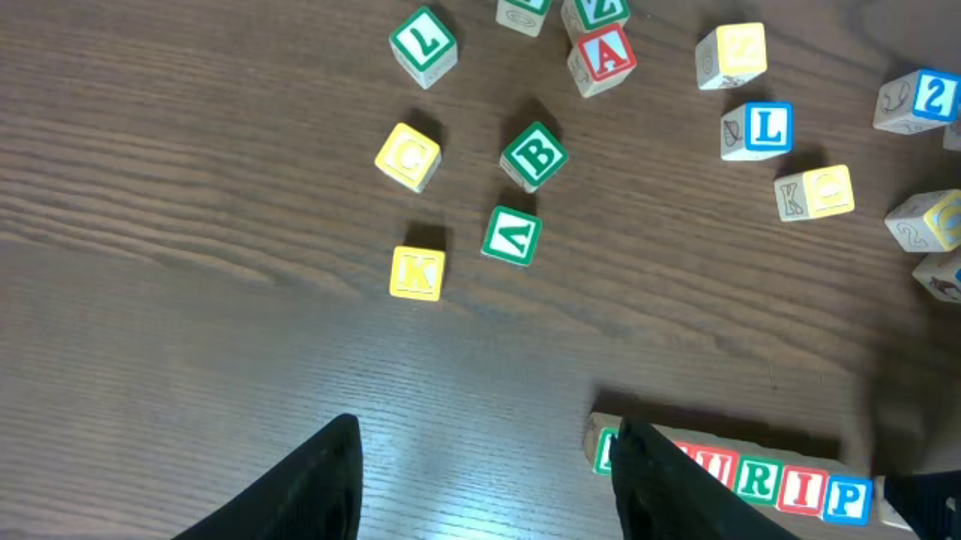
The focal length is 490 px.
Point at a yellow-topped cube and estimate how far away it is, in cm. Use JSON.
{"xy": [409, 158], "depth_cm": 29.2}
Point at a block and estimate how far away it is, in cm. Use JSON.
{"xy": [422, 39], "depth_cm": 29.0}
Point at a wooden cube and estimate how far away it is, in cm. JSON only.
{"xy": [732, 50], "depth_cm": 29.7}
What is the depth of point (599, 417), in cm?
32.9
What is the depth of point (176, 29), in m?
0.31
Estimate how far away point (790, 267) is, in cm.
33.4
